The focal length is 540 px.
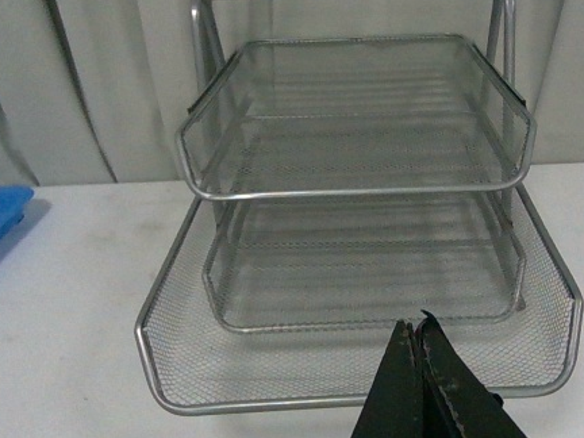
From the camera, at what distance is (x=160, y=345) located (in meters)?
0.342

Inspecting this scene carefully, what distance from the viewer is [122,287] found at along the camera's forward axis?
0.564 metres

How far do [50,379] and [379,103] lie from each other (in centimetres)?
47.2

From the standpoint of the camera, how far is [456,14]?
616 millimetres

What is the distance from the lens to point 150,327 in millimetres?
340

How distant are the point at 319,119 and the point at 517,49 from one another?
26.1 centimetres

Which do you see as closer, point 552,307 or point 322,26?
point 552,307

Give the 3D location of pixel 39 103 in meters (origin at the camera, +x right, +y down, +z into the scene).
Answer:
(-0.308, -0.143, 0.692)

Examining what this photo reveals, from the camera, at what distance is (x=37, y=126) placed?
0.711 m

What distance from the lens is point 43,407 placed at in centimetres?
44.2

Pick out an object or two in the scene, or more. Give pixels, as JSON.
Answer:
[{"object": "rack", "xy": [353, 193]}]

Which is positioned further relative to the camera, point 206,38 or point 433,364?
point 206,38

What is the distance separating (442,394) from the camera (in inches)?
2.98

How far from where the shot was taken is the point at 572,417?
0.376 metres

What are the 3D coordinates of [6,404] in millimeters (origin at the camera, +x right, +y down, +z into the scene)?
(-224, 147, 449)

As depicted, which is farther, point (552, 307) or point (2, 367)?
point (2, 367)

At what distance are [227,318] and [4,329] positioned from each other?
20.8cm

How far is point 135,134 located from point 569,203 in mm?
549
